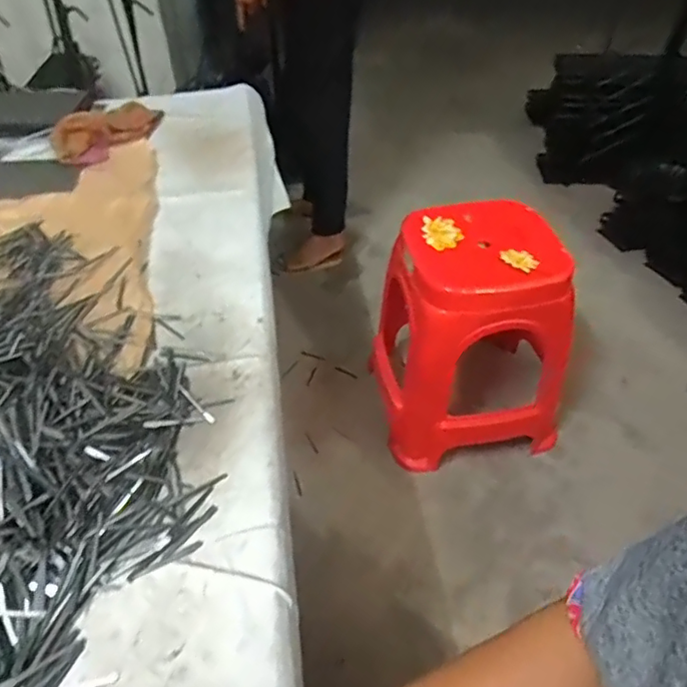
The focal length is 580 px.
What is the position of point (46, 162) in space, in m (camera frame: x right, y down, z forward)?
(-0.590, -0.359, 1.143)

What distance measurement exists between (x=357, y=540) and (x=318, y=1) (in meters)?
1.524

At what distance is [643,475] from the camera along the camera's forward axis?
1.344 m

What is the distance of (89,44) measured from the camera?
5.173ft

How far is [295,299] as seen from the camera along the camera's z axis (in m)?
1.683

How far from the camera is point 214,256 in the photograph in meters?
0.898

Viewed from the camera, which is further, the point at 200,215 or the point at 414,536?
the point at 414,536

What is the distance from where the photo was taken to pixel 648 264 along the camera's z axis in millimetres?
1920

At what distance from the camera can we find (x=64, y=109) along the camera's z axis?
1287mm

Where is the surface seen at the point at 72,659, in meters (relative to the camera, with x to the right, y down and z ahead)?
(-0.226, 0.263, 0.480)

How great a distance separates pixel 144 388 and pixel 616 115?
2021 millimetres

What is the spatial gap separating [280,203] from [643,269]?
1.237m

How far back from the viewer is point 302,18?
5.878 feet

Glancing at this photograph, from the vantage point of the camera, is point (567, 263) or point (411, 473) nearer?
point (567, 263)

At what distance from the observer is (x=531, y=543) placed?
1.209m

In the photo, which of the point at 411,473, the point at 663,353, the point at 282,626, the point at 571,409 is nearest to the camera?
the point at 282,626

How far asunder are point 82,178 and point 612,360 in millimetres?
1322

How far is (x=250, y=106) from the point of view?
53.31 inches

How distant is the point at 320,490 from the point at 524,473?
470 mm

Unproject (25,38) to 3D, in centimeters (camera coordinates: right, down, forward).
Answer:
(-85.4, -81.9, 154.6)

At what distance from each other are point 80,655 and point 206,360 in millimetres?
346

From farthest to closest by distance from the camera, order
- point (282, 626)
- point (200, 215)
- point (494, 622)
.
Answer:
point (494, 622) > point (200, 215) > point (282, 626)

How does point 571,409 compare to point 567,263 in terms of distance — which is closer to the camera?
point 567,263
